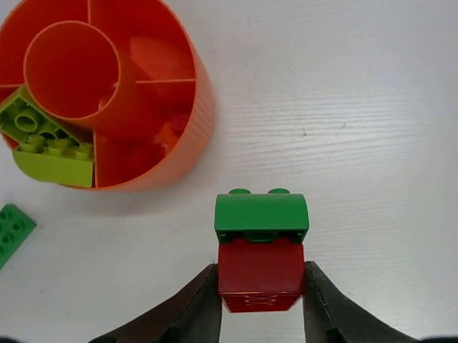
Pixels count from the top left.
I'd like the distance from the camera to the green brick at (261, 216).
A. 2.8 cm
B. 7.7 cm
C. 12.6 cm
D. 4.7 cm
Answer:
C. 12.6 cm
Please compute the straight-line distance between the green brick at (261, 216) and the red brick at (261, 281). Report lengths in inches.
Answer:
0.9 in
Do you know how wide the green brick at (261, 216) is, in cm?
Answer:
1.7 cm
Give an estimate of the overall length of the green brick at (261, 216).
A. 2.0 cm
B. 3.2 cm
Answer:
B. 3.2 cm
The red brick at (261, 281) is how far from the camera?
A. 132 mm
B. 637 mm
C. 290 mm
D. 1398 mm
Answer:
A. 132 mm
